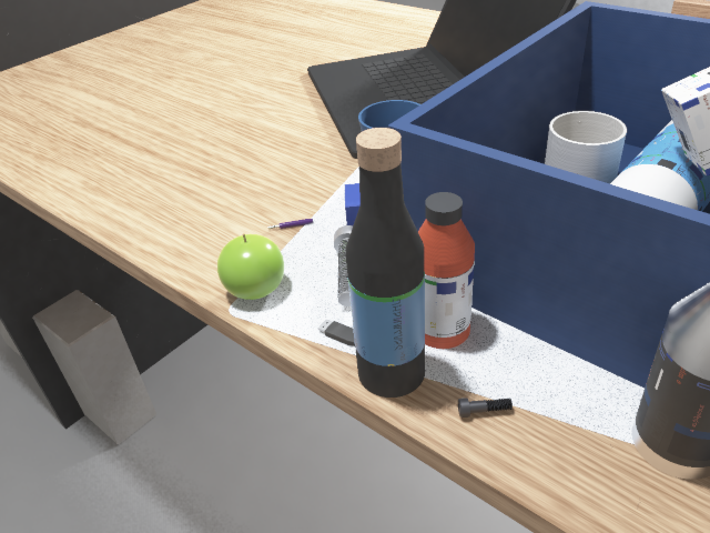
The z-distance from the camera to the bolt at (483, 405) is 52 centimeters.
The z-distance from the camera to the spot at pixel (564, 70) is 79 centimeters.
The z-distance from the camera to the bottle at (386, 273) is 46 centimeters.
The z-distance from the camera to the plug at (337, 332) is 60 centimeters.
